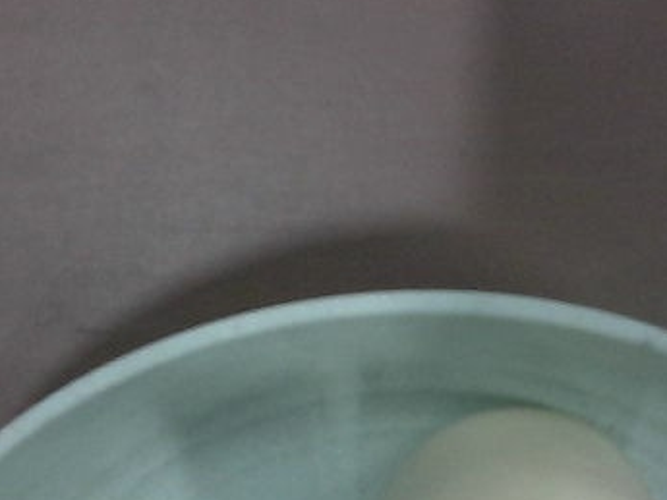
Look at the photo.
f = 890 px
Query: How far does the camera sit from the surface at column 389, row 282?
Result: 150 mm
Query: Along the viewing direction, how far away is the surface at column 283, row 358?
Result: 135 mm
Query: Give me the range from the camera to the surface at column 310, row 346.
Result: 133 mm
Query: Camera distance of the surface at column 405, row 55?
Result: 143 mm
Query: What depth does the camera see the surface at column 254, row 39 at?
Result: 143 mm
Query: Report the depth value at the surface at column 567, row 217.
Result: 147 mm
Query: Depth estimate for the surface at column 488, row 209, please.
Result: 147 mm
